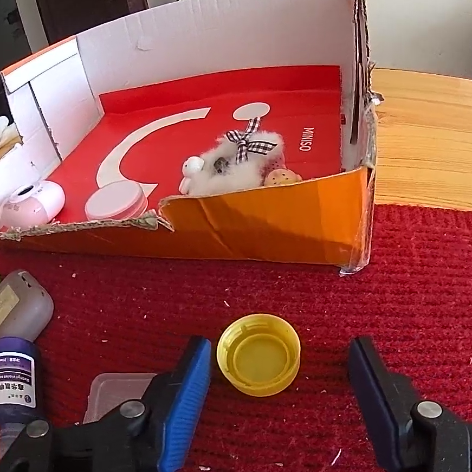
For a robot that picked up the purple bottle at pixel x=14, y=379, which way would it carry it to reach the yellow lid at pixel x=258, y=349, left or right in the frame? Right.
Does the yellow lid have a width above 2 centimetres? Yes.
